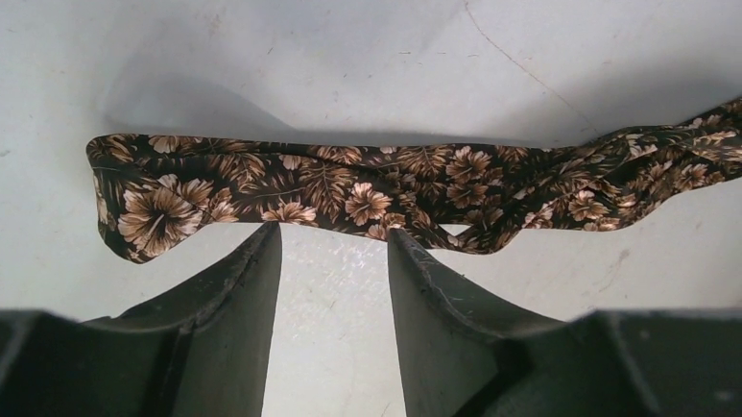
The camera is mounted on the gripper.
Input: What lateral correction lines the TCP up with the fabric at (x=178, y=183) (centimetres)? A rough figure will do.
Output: 5 centimetres to the left
